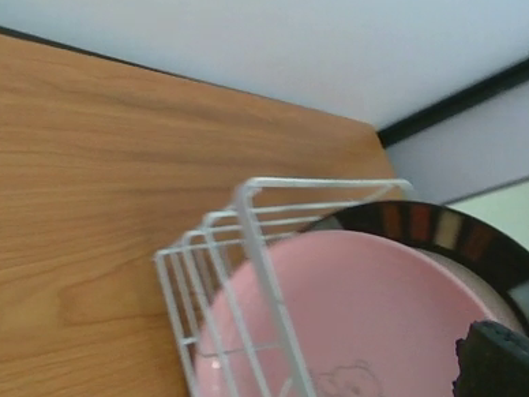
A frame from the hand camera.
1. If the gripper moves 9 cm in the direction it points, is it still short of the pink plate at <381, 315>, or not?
yes
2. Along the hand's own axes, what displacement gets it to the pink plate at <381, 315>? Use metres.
right by 0.106, then down by 0.144, then forward by 0.178
